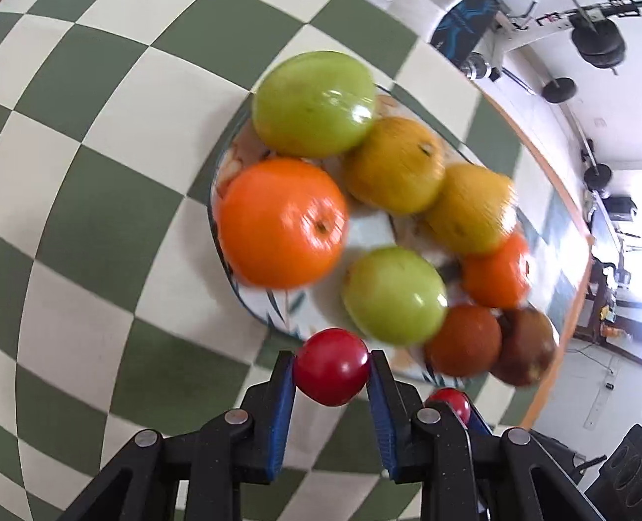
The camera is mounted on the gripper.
Q: Straight-line distance, the dark red apple at pixel column 524, row 352 to the brown-red fruit at pixel column 462, row 340?
A: 59 mm
Q: In this image, is the green-and-cream checked cloth at pixel column 80, row 241 over 300 mm away from the camera?
A: no
Q: What is the depth value of the point at column 494, row 193?
A: 171 mm
Q: is the floral oval plate at pixel column 277, row 313 more distant from the lens than the small red fruit at pixel column 332, row 369
A: yes
Q: What distance separates the floral oval plate at pixel column 277, row 313 from the green-and-cream checked cloth at pixel column 80, row 241?
A: 137 mm
Q: Give the depth of the dark red apple at pixel column 524, row 352 relative to the camera.
A: 188 mm
Q: the camera and the point at column 249, row 121 more than 200 mm apart?
A: no
Q: Along the viewing direction, how far away is the brown-red fruit at pixel column 462, row 340?
A: 193 mm
